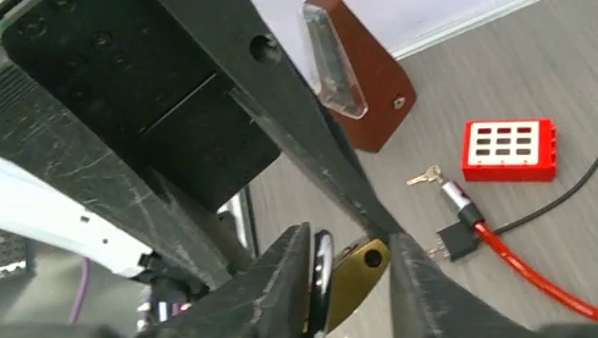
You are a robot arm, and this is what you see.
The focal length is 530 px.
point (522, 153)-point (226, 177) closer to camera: point (226, 177)
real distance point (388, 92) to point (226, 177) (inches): 18
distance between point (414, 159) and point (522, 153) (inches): 5
